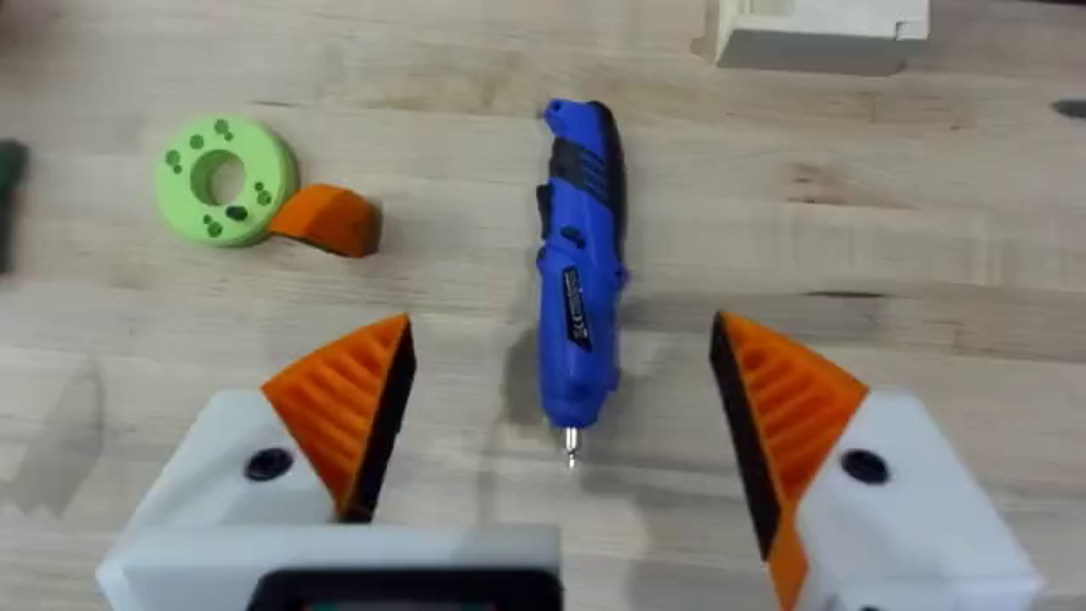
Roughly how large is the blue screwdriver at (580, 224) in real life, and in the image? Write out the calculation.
Physical size ~ 20.0 cm
Edges: (579, 102), (584, 428)
Apparent size = sqrt((584 - 579)**2 + (428 - 102)**2) = 326 px
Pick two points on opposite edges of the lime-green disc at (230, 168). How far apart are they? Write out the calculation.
Physical size ~ 8.7 cm
Edges: (184, 234), (261, 126)
Apparent size = sqrt((261 - 184)**2 + (234 - 126)**2) = 133 px
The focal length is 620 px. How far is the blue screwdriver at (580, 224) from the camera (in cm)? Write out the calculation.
Distance = focal length * physical size / apparent size = 620 * 20.0 / 326 = 38.0 cm
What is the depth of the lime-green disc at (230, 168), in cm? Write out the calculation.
Distance = focal length * physical size / apparent size = 620 * 8.7 / 133 = 40.6 cm
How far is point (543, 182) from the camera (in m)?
0.418
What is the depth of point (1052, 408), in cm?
39.1
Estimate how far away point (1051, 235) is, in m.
0.399
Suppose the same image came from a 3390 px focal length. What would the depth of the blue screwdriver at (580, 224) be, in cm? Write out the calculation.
Distance = focal length * physical size / apparent size = 3390 * 20.0 / 326 = 208.0 cm
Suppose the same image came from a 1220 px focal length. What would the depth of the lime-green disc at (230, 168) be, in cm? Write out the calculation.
Distance = focal length * physical size / apparent size = 1220 * 8.7 / 133 = 79.8 cm
